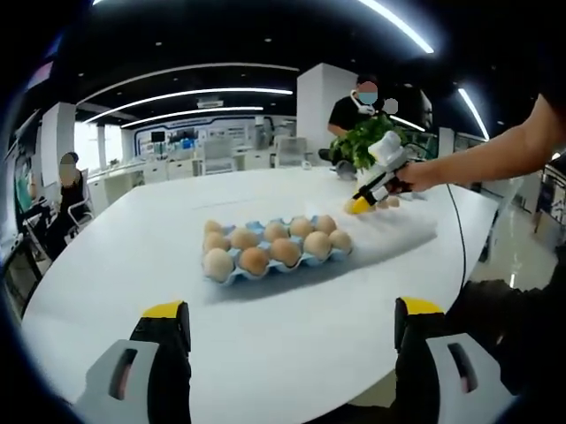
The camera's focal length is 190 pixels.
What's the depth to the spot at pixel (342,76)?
9.3 ft from the camera.
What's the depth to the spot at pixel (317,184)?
2.7 ft from the camera.
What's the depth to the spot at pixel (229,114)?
18.8 ft from the camera.
